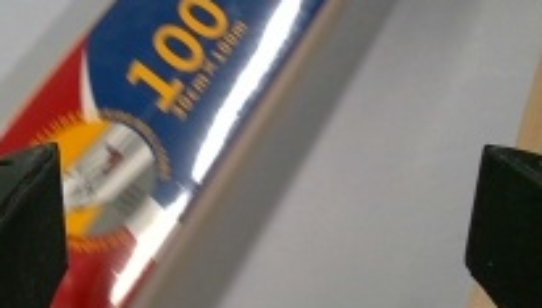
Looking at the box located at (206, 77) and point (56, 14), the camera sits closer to the box located at (206, 77).
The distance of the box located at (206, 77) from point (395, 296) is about 11.3cm.
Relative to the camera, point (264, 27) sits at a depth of 18.1cm.
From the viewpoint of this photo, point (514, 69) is 28.3cm away.
